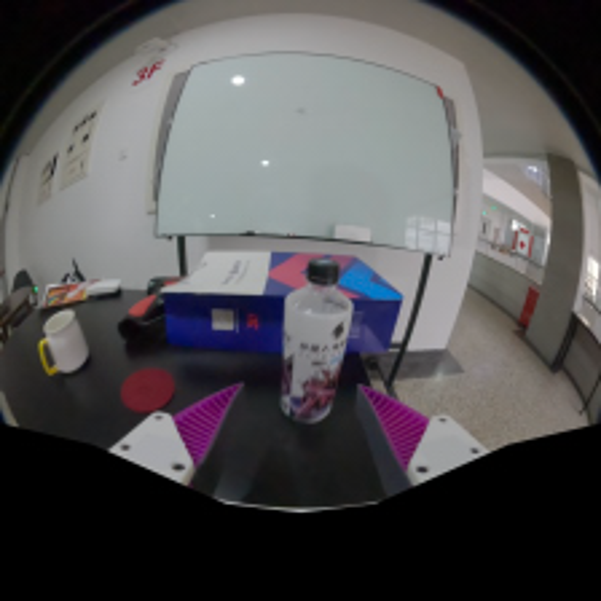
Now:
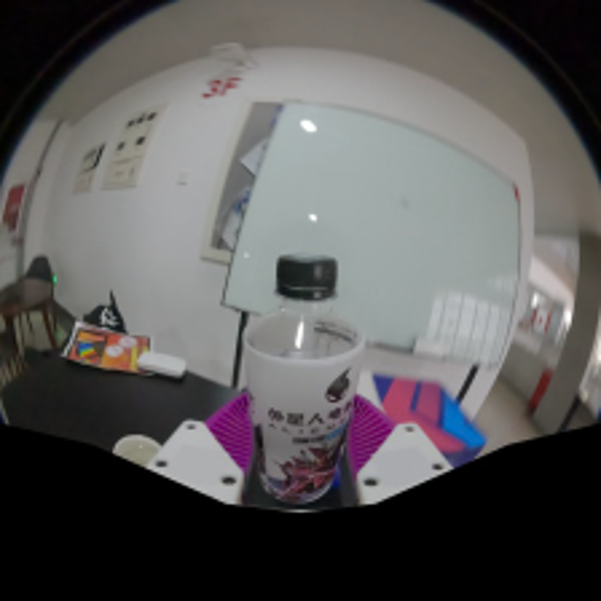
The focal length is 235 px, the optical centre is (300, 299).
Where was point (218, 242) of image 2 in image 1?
[156, 194]
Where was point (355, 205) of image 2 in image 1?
[252, 122]
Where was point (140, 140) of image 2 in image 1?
[86, 137]
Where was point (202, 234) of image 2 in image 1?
[145, 193]
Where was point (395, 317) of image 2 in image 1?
[308, 209]
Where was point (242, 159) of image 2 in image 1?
[168, 120]
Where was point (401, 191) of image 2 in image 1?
[296, 102]
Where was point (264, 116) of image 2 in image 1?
[183, 83]
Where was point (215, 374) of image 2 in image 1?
hidden
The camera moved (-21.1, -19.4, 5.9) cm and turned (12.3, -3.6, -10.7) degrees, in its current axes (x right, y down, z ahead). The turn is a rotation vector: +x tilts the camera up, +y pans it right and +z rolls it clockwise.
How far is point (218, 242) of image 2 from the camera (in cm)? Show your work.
In image 1: (156, 194)
Lens distortion: too large to triangulate
Depth by eye ≈ 120.3 cm
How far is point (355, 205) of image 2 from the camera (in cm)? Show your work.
In image 1: (252, 122)
Lens distortion: too large to triangulate
Depth by eye ≈ 75.3 cm
